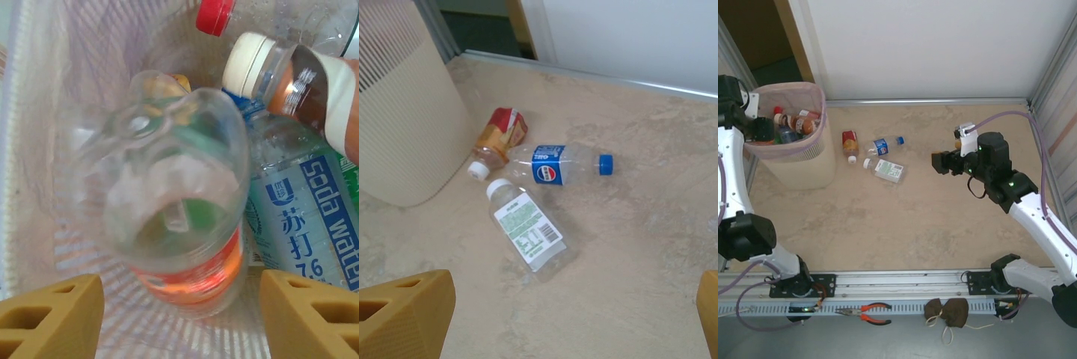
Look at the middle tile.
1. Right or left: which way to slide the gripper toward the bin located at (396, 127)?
left
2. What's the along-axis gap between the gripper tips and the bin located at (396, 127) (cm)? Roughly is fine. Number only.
30
